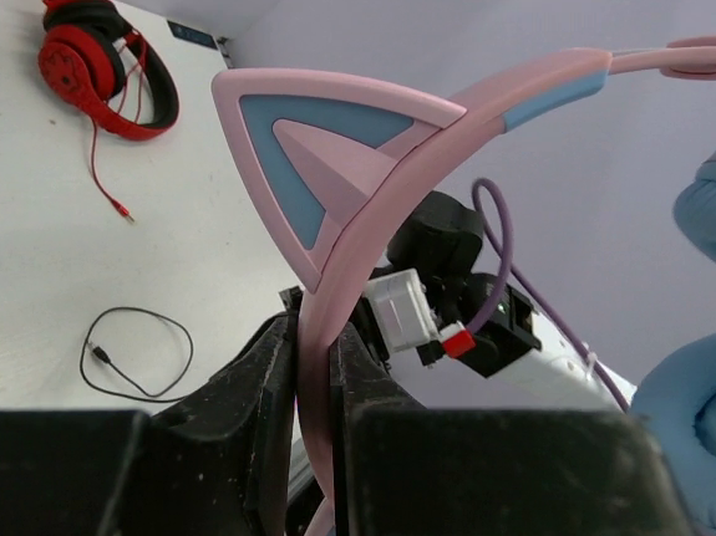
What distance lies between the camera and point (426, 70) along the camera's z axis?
81.3 cm

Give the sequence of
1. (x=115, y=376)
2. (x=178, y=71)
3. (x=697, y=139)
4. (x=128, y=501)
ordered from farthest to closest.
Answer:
(x=178, y=71)
(x=697, y=139)
(x=115, y=376)
(x=128, y=501)

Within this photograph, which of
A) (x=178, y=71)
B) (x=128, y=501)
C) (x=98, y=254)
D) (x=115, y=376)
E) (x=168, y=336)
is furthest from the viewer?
(x=178, y=71)

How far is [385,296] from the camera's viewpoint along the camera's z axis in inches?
12.55

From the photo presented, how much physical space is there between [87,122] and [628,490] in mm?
681

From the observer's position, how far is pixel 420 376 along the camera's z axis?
92.2cm

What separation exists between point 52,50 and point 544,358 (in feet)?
1.94

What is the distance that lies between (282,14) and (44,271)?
664 mm

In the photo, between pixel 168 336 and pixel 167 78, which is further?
pixel 167 78

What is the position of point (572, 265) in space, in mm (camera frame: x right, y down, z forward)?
(323, -3, 753)

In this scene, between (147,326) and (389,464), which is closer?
(389,464)

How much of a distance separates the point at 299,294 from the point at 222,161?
0.44 meters

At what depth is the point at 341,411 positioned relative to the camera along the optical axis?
0.08m

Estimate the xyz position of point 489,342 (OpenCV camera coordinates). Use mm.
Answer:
(107, 61, 403)

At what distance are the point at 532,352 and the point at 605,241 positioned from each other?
1.279 feet

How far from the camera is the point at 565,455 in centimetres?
3.4

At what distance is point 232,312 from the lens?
671 millimetres

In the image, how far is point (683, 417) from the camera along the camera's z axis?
0.18 meters

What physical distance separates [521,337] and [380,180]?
336 mm

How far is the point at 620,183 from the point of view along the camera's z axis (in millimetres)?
707

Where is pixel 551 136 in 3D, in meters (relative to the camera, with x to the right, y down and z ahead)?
(0.285, -0.195, 0.738)

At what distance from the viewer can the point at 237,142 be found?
110 mm

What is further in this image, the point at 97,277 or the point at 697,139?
the point at 697,139
